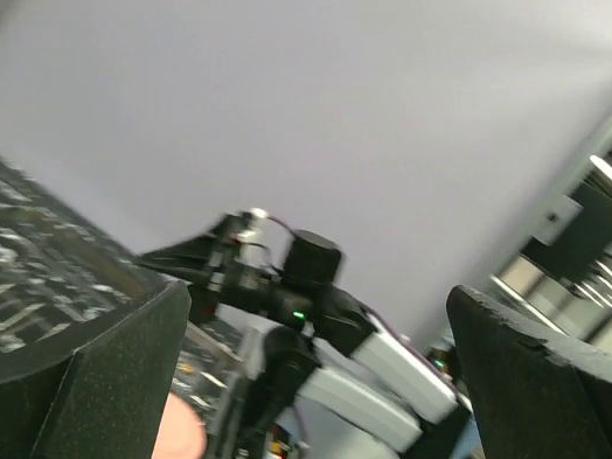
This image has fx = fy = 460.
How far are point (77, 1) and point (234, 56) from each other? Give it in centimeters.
30.0
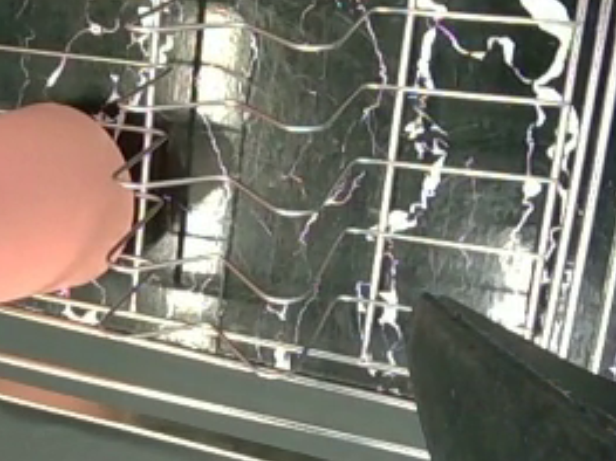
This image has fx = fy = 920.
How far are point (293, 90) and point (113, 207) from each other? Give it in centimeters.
9.7
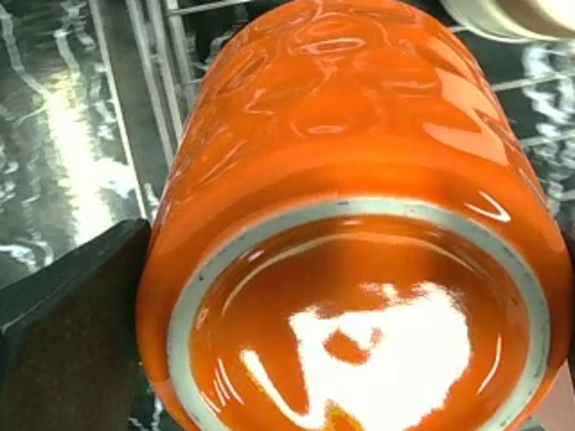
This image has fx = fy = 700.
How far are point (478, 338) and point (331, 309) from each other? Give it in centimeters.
2.7
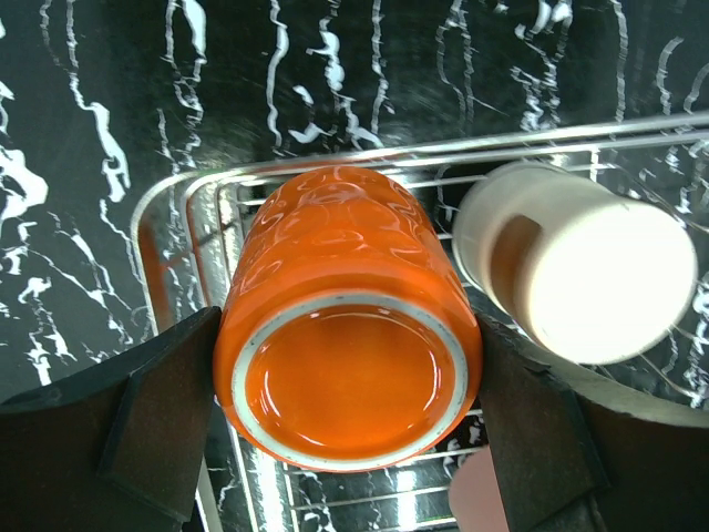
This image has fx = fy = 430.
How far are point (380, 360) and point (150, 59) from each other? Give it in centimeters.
20.5
